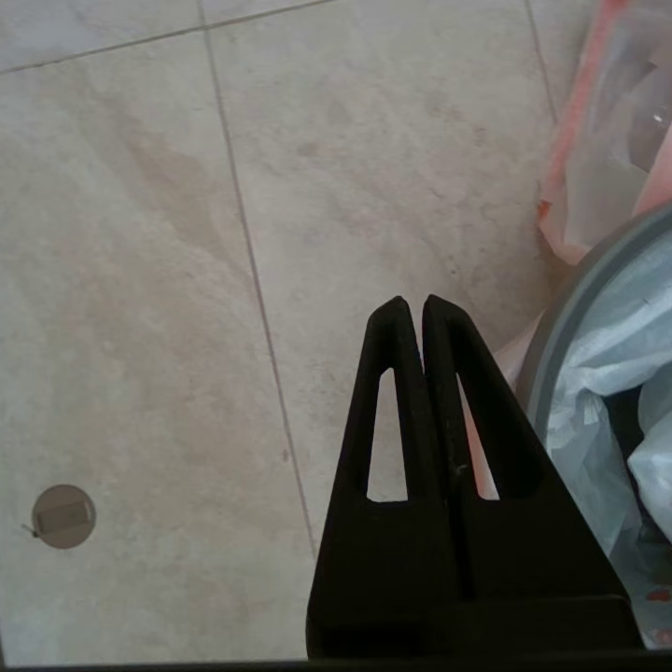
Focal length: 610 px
Give your best guess for how wide the round floor drain is. Use a full sentence. The round floor drain measures 6.2 cm across.
distance from camera to the round floor drain? Use a full sentence. Measured from the camera, the round floor drain is 58.1 cm away.
